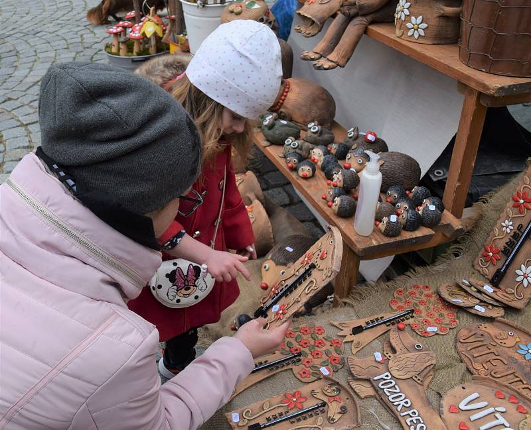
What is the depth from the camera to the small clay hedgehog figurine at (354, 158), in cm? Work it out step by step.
Edge pixels: (362, 147), (348, 169)
Actual size parallel to the image plane ~ 11.4 cm
Apparent size = sqrt((362 - 348)**2 + (169 - 147)**2) = 26 px
Focal length ~ 500 px
Depth = focal length * actual size / apparent size = 500 * 11.4 / 26 = 219.2 cm
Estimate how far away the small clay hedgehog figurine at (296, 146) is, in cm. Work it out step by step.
Edge pixels: (282, 147), (313, 147)
Actual size parallel to the image plane ~ 15.2 cm
Apparent size = 313 - 282 = 31 px
Depth = focal length * actual size / apparent size = 500 * 15.2 / 31 = 245.2 cm
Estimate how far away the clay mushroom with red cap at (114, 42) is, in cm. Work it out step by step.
Edge pixels: (117, 26), (112, 54)
Actual size parallel to the image plane ~ 26.0 cm
Apparent size = sqrt((117 - 112)**2 + (54 - 26)**2) = 28 px
Depth = focal length * actual size / apparent size = 500 * 26.0 / 28 = 464.3 cm
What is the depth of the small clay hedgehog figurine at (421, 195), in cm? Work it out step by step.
Edge pixels: (427, 188), (412, 204)
Actual size parallel to the image plane ~ 8.8 cm
Apparent size = sqrt((427 - 412)**2 + (204 - 188)**2) = 22 px
Depth = focal length * actual size / apparent size = 500 * 8.8 / 22 = 200.0 cm
